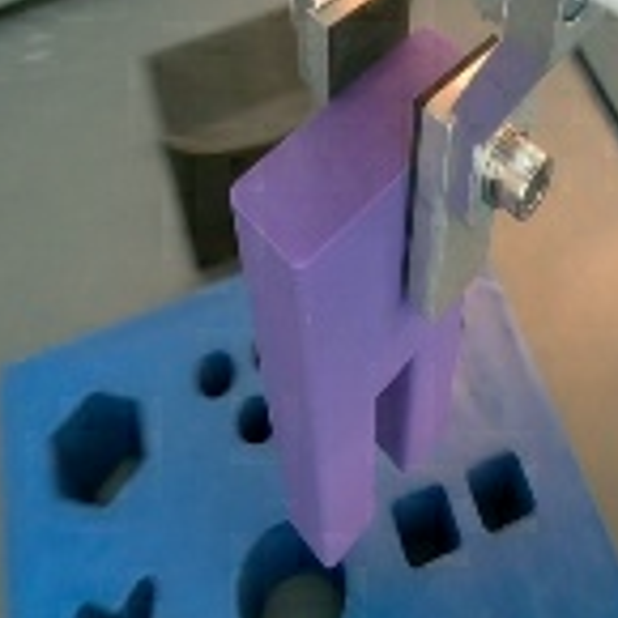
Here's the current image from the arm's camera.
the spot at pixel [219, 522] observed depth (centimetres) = 26.7
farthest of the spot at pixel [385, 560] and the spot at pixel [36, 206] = spot at pixel [36, 206]
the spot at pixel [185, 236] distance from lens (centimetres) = 40.1
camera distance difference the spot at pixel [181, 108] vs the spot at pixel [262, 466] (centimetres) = 15.0
